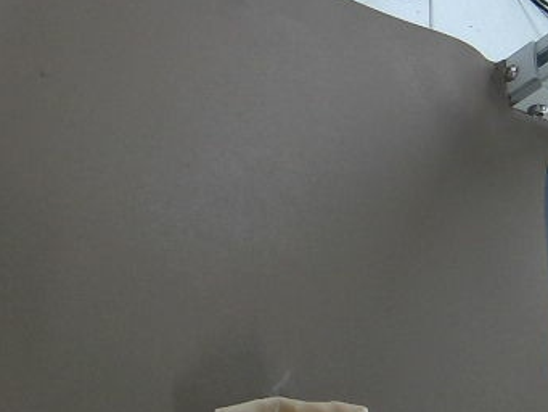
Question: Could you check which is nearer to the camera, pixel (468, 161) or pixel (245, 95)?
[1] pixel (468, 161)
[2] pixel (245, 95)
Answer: 2

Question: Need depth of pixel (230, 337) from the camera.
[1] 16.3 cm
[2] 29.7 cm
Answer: 2

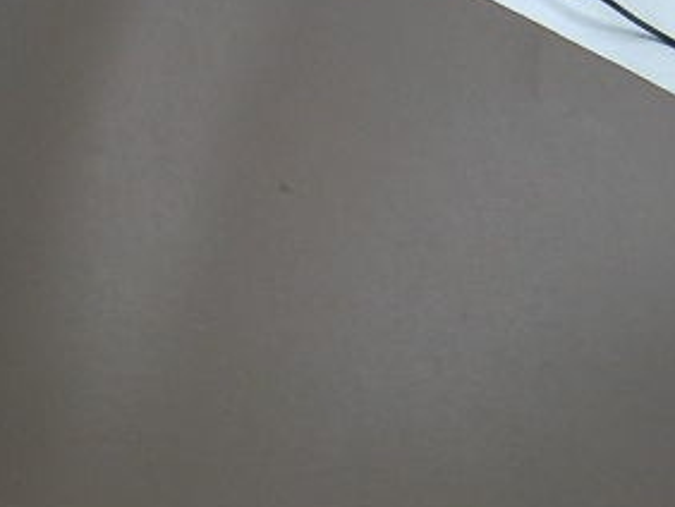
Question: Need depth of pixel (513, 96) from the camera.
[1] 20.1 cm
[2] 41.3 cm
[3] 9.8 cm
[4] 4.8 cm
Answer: 2

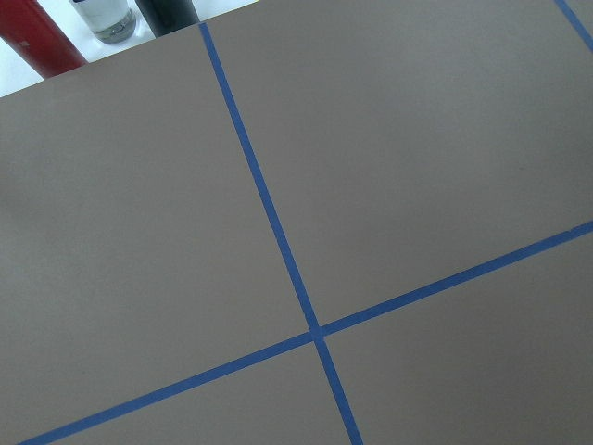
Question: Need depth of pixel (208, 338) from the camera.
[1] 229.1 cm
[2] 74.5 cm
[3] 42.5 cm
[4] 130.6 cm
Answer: 3

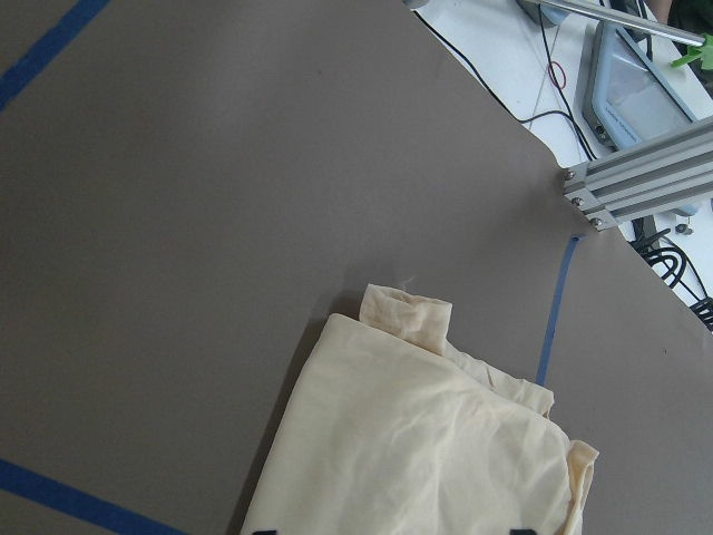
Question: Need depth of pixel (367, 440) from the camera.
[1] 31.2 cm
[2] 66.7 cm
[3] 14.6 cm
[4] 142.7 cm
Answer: 1

